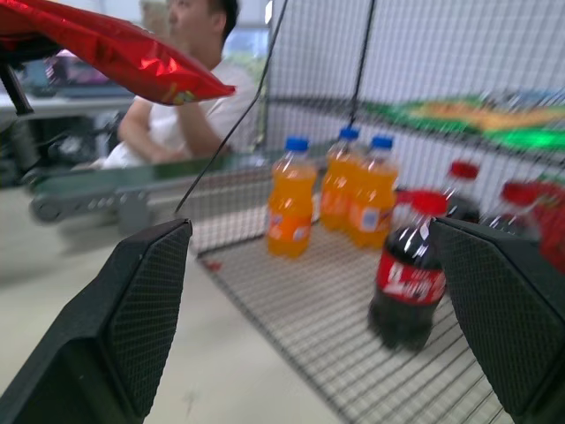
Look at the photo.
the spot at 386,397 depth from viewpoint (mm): 283
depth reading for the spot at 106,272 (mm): 68
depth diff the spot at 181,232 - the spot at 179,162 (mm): -504
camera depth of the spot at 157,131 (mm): 984
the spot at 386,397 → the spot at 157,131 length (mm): 906
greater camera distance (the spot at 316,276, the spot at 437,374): spot at 316,276
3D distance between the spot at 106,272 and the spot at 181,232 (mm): 27
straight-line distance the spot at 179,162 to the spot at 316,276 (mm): 317
